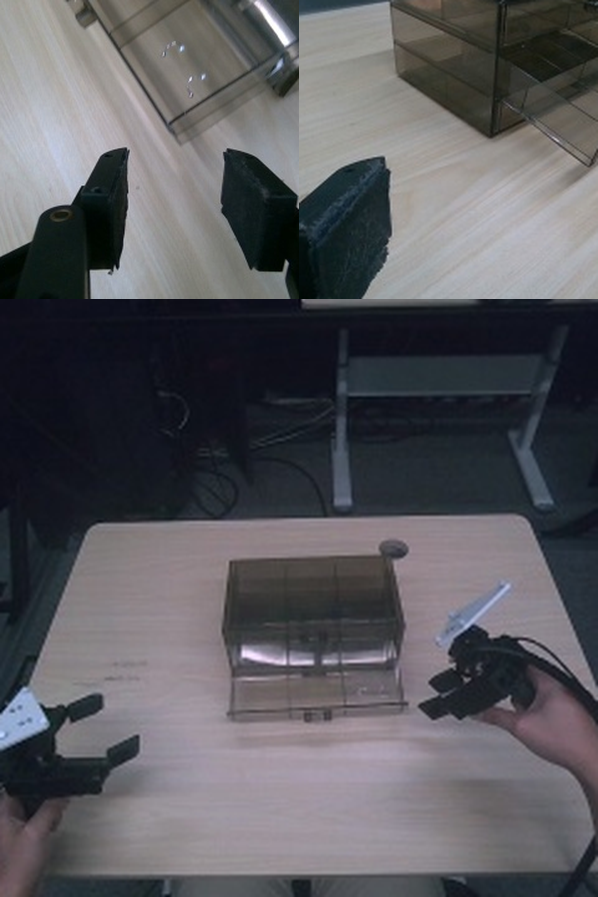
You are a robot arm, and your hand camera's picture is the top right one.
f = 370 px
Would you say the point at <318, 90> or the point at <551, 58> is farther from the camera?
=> the point at <318, 90>
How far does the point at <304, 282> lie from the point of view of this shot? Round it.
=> 0.07 m
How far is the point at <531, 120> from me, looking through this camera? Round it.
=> 0.26 m
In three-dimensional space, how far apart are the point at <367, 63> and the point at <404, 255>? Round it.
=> 0.24 m
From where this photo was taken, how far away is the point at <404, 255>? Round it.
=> 0.21 m
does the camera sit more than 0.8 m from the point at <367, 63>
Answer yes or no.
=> no
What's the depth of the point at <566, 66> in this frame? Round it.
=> 0.32 m
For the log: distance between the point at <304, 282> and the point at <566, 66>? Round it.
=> 0.30 m
